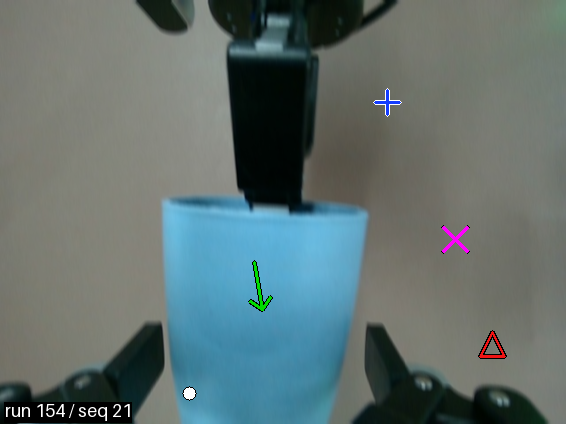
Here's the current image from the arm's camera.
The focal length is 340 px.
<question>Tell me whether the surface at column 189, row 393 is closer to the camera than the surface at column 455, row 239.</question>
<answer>Yes.</answer>
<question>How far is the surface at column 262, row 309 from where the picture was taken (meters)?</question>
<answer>Roughly 0.135 meters.</answer>
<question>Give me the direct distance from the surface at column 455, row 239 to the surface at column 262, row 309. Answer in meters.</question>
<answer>Roughly 0.407 meters.</answer>
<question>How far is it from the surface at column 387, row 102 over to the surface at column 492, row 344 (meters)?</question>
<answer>Roughly 0.358 meters.</answer>
